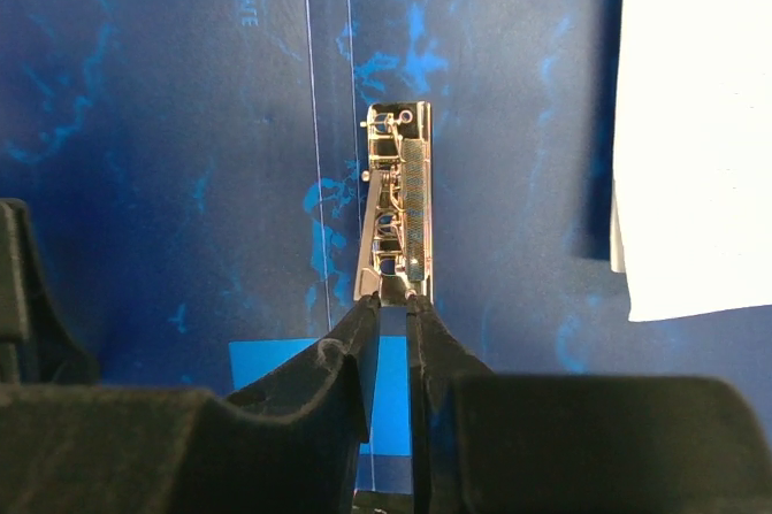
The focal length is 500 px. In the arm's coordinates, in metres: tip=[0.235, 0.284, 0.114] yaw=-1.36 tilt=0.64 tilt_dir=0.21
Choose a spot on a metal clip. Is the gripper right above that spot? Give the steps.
Metal clip: at (396, 230)
Going straight down, the gripper lands at: (396, 243)
Gap right in the picture ≈ -0.001 m
Gap up in the picture ≈ 0.006 m
Picture right, in the arm's axes = (cos(yaw), sin(yaw)) = (cos(-1.36), sin(-1.36)) = (0.209, -0.978)
Picture up, in the arm's axes = (-sin(yaw), cos(yaw)) = (0.978, 0.209)
Move = gap right × picture right + gap up × picture up = -0.001 × (0.209, -0.978) + 0.006 × (0.978, 0.209) = (0.006, 0.002) m
New position = tip + move = (0.235, 0.284) + (0.006, 0.002) = (0.241, 0.286) m
Distance to move = √(0.006² + 0.002²) = 0.006 m
Lined up (within 0.02 m)? 0.006 < 0.02, so yes
